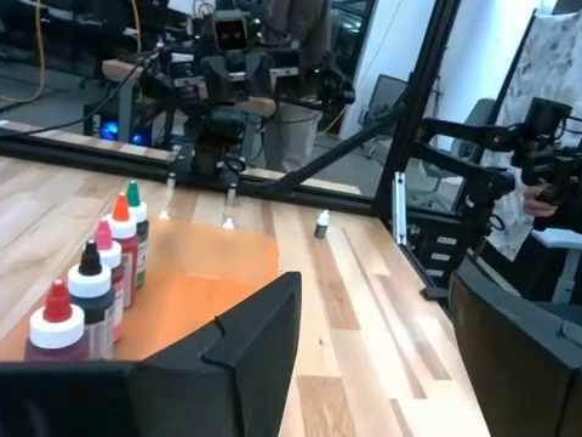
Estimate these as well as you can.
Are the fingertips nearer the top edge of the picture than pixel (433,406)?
Yes.
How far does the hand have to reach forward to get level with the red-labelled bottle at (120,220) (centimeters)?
About 24.3 centimeters, forward only.
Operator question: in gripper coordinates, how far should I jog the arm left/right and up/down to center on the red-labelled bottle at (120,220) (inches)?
Shift 8.6 inches left and 2.6 inches down.
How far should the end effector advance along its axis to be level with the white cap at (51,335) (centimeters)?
9.9 centimeters from the fingertips.
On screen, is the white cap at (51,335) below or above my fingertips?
The white cap at (51,335) appears below the fingertips in the picture.
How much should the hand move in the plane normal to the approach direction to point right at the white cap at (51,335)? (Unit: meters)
Shift 0.186 meters left and 0.088 meters down.
